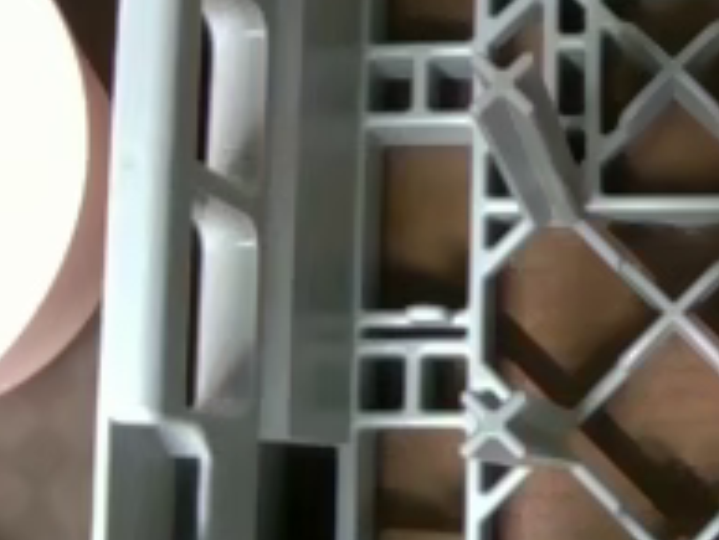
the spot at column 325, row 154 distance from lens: 26.4 centimeters
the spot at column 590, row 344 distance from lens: 27.5 centimeters
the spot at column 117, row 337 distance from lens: 19.6 centimeters
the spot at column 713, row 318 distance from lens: 26.8 centimeters
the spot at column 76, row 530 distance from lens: 29.8 centimeters
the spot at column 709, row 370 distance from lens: 26.7 centimeters
